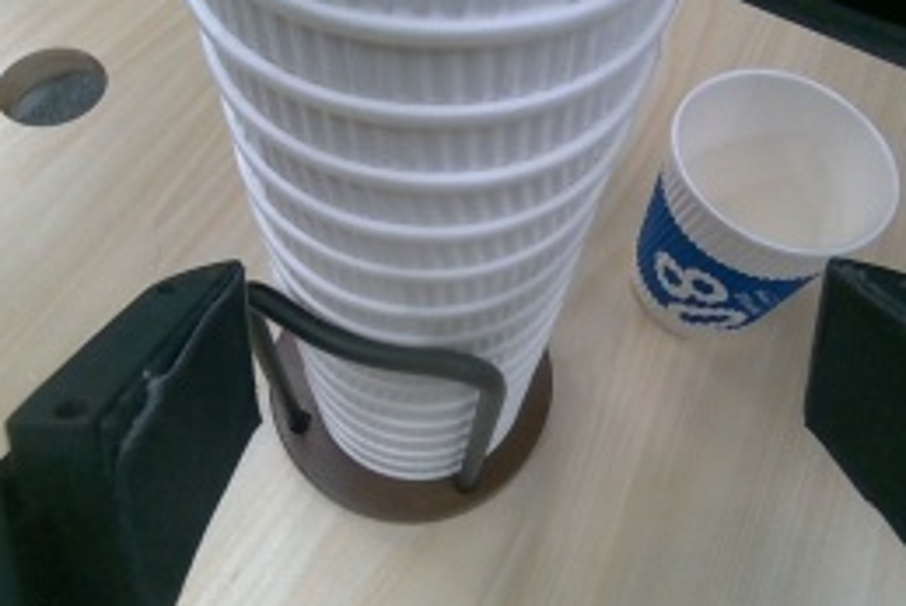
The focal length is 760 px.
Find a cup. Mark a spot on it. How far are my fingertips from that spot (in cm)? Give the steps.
Where the fingertips would meet: pixel (523, 306), depth ≈ 11.4 cm
Cup: pixel (774, 197), depth ≈ 29.3 cm
Ahead = object depth - fingertip depth = 29.3 - 11.4 = 17.9 cm
Right of the fingertips ≈ 11.3 cm
Down from the fingertips ≈ -3.0 cm
Straight-line distance = sqrt(ahead^2 + right^2 + down^2) = sqrt(17.9^2 + 11.3^2 + (-3.0)^2) = 21.4 cm
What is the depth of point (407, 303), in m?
0.149
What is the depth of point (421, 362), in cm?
16.6
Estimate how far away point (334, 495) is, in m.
0.267
